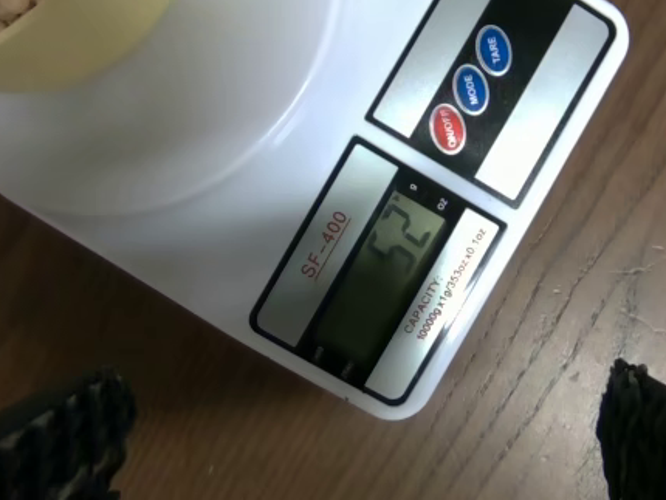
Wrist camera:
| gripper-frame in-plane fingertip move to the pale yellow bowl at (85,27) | 6.5 cm left, then 6.2 cm up |
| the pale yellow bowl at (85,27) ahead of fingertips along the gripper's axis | 5.3 cm |
